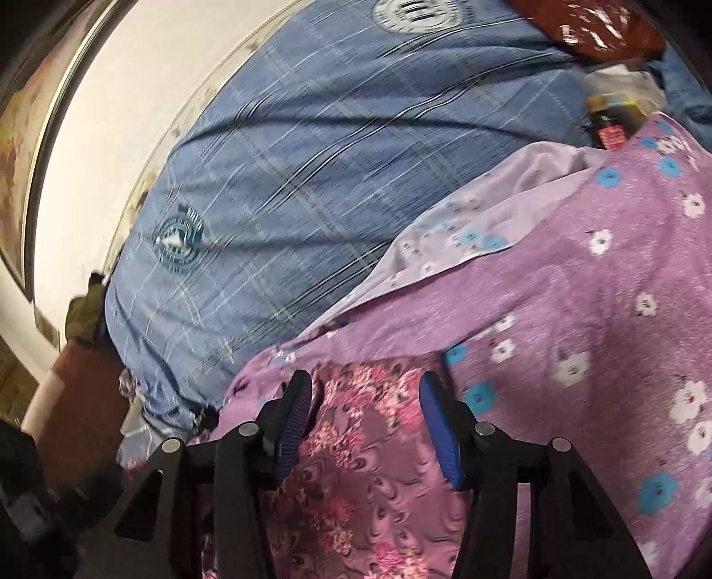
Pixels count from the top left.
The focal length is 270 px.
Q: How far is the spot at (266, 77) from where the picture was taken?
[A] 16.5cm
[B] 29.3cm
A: B
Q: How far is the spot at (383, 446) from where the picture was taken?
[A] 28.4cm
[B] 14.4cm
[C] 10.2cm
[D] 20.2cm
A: D
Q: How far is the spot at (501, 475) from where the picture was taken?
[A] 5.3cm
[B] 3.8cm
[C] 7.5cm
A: A
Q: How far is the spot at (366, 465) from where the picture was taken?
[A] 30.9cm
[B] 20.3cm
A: B
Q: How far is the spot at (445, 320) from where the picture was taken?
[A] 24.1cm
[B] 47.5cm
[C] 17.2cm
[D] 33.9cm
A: A
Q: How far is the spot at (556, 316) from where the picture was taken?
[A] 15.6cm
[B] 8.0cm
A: A
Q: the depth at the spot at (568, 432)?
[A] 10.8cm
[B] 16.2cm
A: A
